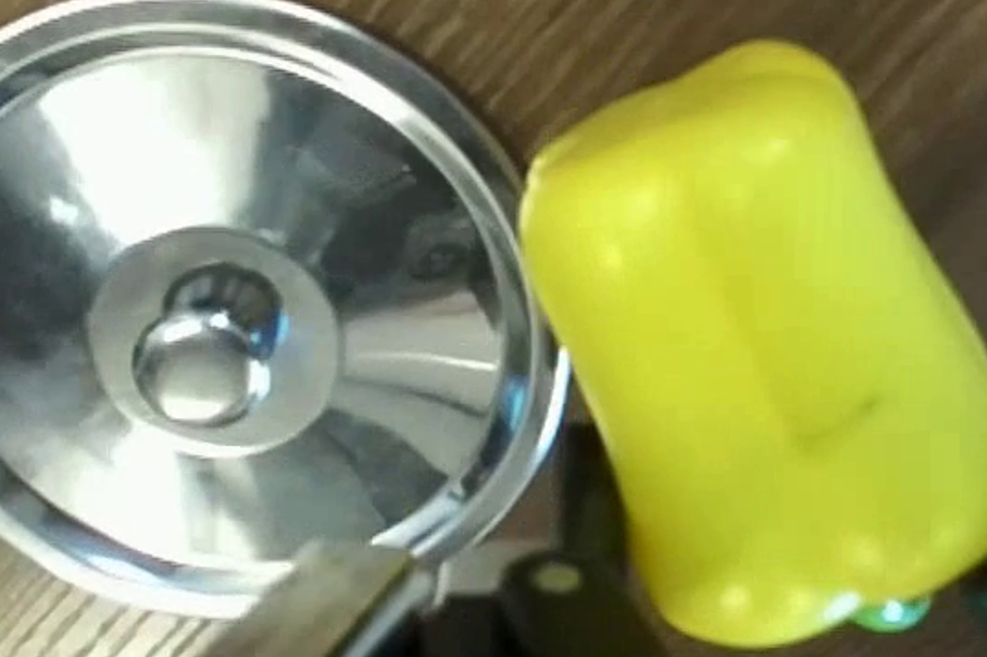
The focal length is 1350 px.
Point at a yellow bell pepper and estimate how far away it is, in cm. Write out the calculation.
Location: (771, 340)
Opposite edges: (646, 90), (890, 632)
Apparent span = √((890 - 646)² + (632 - 90)²) = 594 px
Actual span ≈ 6.7 cm
Depth = focal length × actual span / apparent span = 1350 × 6.7 / 594 = 15.2 cm
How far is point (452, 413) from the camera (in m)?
0.20
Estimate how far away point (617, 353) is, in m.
0.15
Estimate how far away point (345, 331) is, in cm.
19.2
